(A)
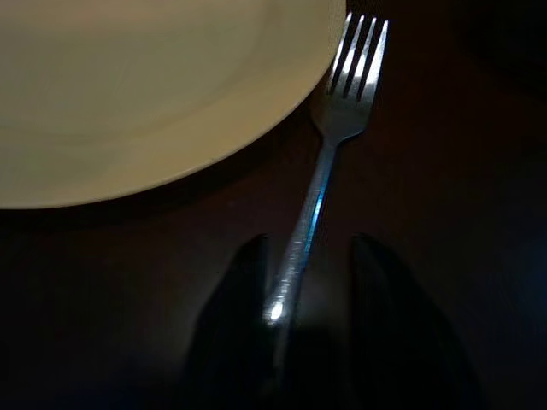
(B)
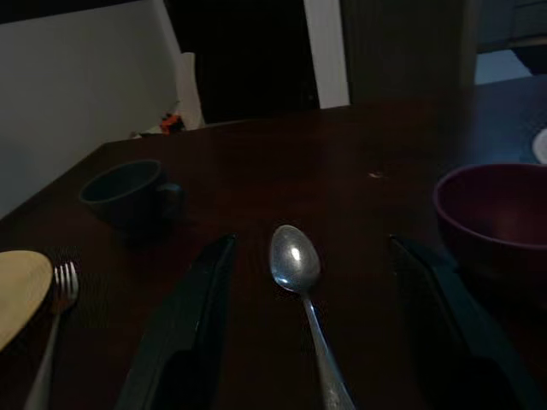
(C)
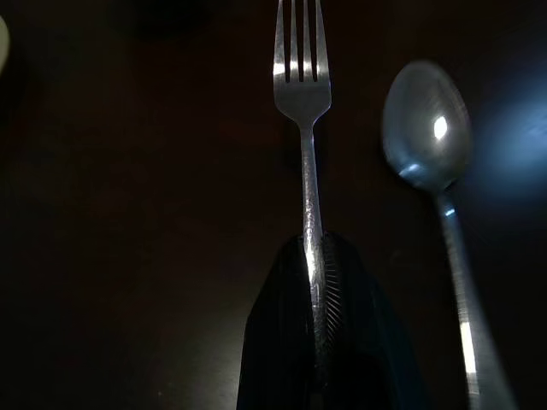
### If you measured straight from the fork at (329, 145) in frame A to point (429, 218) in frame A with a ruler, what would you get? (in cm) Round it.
4

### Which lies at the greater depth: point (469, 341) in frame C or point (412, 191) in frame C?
point (412, 191) in frame C

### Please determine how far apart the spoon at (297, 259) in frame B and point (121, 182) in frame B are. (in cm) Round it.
27

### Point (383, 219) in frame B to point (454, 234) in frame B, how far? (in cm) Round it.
12

